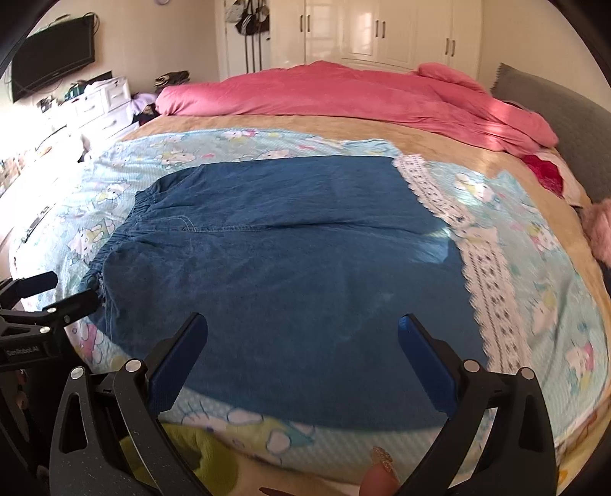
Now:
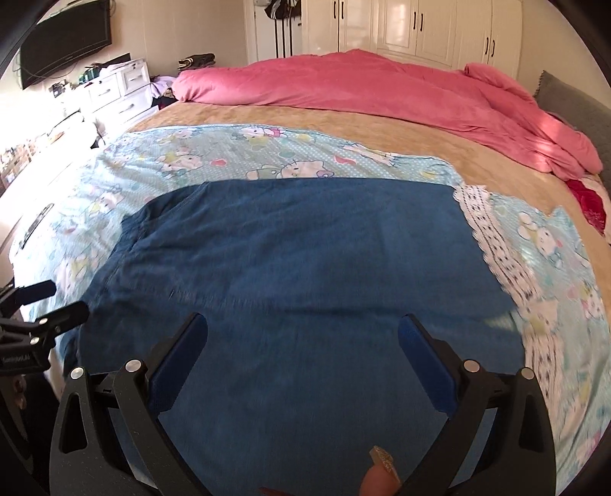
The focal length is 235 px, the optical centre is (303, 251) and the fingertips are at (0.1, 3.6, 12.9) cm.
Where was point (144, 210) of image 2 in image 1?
[155, 185]
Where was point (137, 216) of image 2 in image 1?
[149, 190]
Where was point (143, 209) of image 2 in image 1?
[153, 185]
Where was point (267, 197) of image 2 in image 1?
[249, 172]
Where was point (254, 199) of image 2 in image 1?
[239, 173]
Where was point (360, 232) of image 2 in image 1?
[316, 186]
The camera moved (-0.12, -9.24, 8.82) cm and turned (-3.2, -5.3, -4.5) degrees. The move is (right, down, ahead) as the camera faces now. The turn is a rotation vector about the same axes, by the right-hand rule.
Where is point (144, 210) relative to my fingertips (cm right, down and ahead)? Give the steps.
In image 1: (155, 185)
Lens distortion: too large to triangulate
Depth by eye ~ 24.8 cm
Right of the camera ~ -20.4 cm
Down from the camera ~ -5.2 cm
From the fingertips = (right, down, depth) - fingertips = (-20.4, -5.2, 24.8) - (0.1, 3.6, 12.9) = (-20.5, -8.8, 11.9) cm
Would the fingertips close on that exact spot? no
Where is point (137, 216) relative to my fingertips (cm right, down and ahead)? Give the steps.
In image 1: (149, 190)
Lens distortion: too large to triangulate
Depth by eye ~ 24.7 cm
Right of the camera ~ -21.5 cm
Down from the camera ~ -4.4 cm
From the fingertips = (right, down, depth) - fingertips = (-21.5, -4.4, 24.7) - (0.1, 3.6, 12.9) = (-21.6, -8.0, 11.8) cm
Would the fingertips close on that exact spot? no
